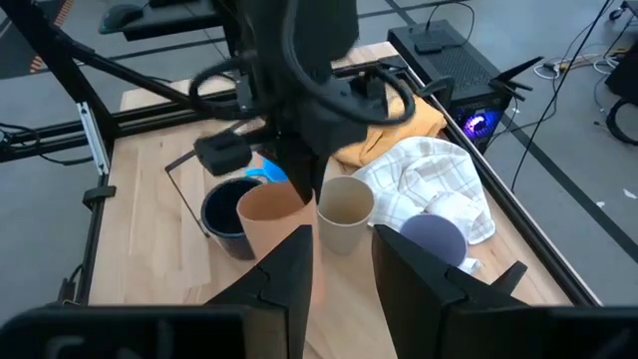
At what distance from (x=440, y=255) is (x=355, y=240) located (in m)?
0.117

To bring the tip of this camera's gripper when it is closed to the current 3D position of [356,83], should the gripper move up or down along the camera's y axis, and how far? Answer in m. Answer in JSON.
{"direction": "up", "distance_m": 0.093}

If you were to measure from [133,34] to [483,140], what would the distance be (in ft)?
4.247

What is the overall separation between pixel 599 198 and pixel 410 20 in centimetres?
203.2

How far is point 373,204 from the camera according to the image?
1.405ft

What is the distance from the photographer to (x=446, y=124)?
697 mm

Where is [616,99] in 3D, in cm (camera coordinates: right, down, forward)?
(187.3, -51.8, 201.2)

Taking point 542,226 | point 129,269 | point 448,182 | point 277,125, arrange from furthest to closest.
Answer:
point 542,226, point 448,182, point 129,269, point 277,125

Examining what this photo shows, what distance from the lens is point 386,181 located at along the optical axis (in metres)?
0.583

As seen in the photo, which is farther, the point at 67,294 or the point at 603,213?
the point at 603,213

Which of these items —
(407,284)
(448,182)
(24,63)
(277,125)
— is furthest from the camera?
(24,63)

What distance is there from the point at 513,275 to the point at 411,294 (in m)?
0.323

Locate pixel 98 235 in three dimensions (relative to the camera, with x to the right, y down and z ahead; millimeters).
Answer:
(-400, 98, 591)

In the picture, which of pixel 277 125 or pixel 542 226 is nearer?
pixel 277 125

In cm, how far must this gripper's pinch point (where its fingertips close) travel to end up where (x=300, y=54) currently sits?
12.5

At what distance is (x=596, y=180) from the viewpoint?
1650 mm

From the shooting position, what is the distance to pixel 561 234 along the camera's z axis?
147.6cm

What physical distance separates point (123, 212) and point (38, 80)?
2491 mm

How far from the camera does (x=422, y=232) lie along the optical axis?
403mm

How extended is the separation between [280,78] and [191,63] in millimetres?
2545

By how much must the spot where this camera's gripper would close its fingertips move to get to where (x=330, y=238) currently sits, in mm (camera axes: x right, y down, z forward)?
(10, 62, 356)

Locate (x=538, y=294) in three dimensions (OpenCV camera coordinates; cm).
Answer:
(34.3, 17.3, 49.7)

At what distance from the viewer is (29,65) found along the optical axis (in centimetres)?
245.6

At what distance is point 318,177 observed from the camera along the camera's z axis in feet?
1.057

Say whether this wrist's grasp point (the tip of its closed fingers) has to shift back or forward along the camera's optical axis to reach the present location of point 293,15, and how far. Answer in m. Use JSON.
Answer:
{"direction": "forward", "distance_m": 0.071}

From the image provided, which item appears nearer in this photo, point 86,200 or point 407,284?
point 407,284

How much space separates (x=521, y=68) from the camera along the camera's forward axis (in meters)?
1.040
